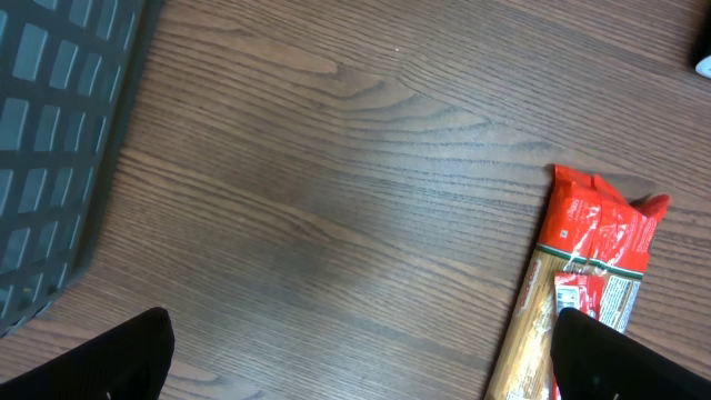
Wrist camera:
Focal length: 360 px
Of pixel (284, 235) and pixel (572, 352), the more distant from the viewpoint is pixel (284, 235).
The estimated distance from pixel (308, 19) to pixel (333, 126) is 8.7 centimetres.
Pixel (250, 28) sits 28.9 centimetres from the camera.
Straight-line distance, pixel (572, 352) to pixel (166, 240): 30.7 centimetres.
